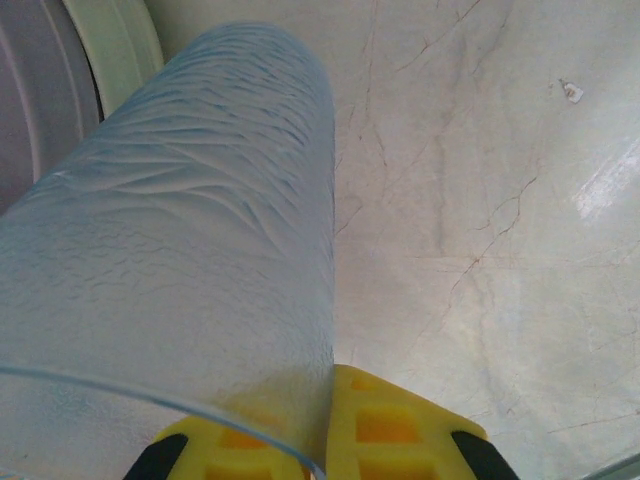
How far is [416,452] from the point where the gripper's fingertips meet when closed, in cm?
3.8

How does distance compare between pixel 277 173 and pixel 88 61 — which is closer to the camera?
pixel 277 173

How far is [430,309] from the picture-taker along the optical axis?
0.235 m

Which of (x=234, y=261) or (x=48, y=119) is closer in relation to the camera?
(x=234, y=261)

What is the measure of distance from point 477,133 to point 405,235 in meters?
0.064

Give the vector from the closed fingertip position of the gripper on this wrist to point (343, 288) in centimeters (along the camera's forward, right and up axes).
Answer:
(15.7, 1.8, 0.5)

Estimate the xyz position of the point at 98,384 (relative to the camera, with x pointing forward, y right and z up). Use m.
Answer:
(0.052, -0.029, -0.019)

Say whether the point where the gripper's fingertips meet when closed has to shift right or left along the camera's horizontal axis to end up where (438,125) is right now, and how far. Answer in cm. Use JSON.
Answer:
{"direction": "right", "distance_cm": 5.6}

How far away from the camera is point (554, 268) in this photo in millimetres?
194

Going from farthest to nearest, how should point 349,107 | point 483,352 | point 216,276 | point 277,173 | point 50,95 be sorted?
point 483,352 > point 349,107 > point 50,95 > point 277,173 > point 216,276

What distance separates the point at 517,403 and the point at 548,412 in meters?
0.018

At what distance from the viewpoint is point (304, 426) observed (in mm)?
65

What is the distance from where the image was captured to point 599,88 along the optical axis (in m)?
0.150

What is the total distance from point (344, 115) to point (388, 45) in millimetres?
36

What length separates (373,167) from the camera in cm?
19.9

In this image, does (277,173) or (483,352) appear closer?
(277,173)

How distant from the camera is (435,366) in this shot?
0.257m

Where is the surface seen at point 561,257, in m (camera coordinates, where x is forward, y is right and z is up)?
(0.190, 0.121, -0.008)

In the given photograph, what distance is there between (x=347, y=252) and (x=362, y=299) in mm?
36

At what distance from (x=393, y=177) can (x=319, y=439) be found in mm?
153

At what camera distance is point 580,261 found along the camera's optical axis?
0.188 meters

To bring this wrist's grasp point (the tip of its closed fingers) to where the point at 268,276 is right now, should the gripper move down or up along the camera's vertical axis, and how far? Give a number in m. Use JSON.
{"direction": "up", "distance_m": 0.029}

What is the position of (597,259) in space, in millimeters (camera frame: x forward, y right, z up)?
(185, 135, -9)

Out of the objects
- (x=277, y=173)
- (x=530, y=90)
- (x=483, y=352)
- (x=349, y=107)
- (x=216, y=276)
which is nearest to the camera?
(x=216, y=276)

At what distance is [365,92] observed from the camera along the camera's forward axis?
0.181m

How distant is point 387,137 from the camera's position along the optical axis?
189mm
